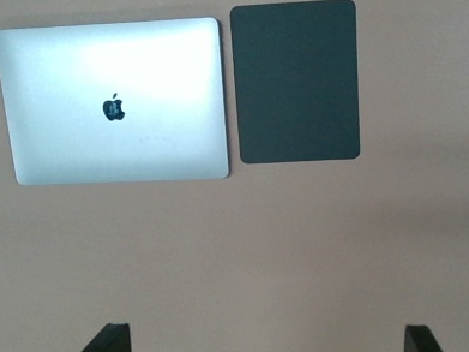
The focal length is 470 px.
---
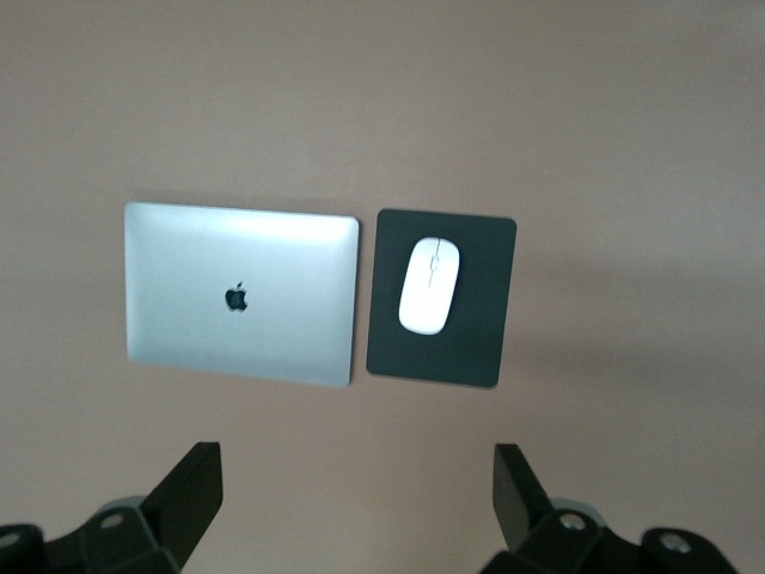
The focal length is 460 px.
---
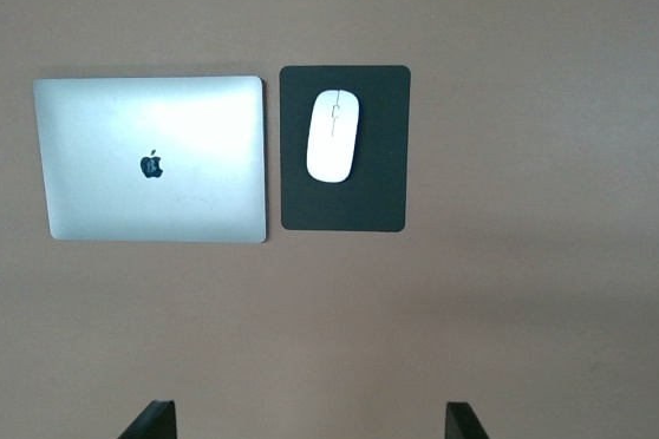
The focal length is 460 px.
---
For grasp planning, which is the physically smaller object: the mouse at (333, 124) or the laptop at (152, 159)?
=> The mouse.
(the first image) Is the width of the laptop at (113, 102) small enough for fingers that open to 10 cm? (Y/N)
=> N.
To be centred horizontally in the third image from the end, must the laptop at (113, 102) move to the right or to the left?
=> Right.
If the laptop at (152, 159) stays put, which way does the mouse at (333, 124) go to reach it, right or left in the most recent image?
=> Left.
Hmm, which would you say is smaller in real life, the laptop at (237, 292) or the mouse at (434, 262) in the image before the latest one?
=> The mouse.
